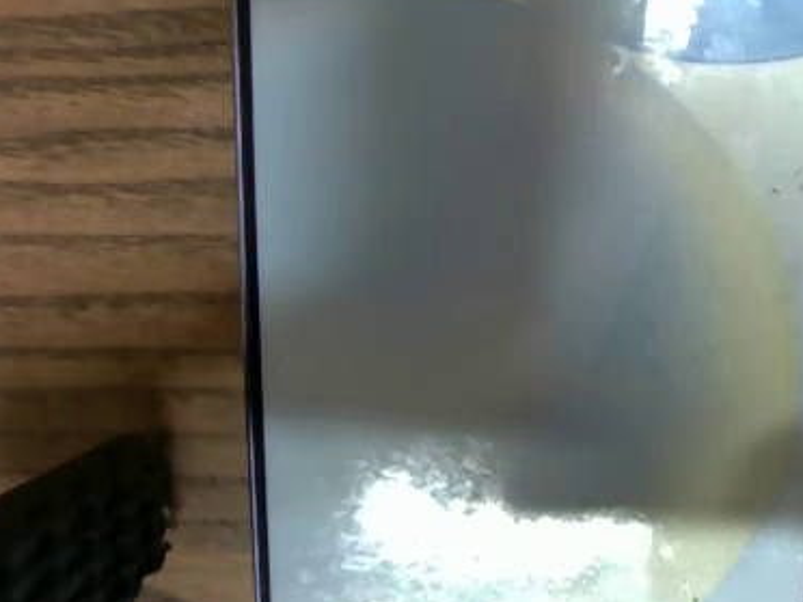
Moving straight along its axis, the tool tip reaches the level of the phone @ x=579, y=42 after 6 millimeters.
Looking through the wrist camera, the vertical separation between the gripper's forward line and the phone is 57 millimeters up.
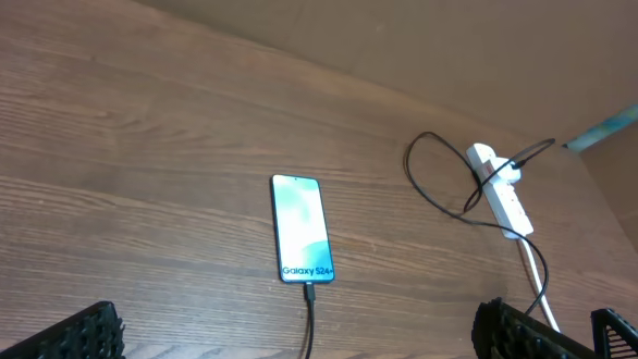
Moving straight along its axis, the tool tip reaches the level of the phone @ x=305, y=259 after 305 millimeters.
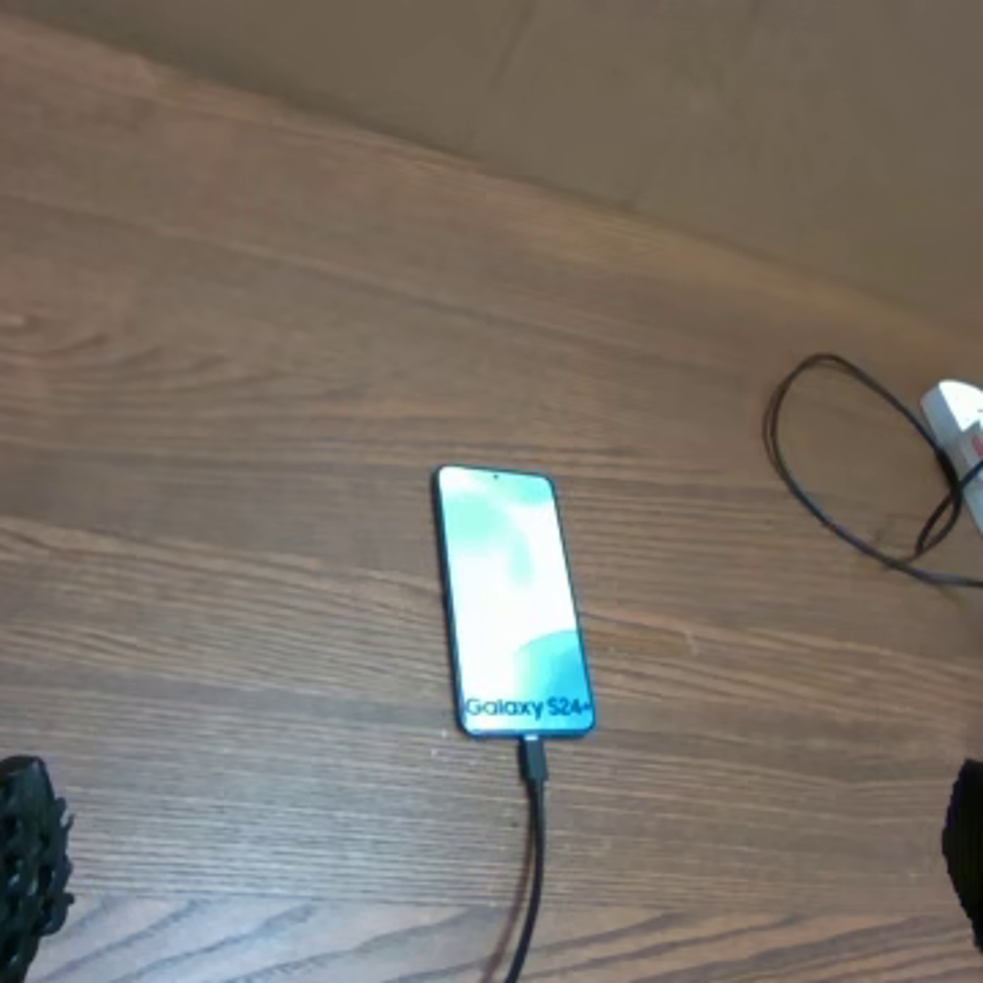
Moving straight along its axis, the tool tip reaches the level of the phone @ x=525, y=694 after 292 millimeters.
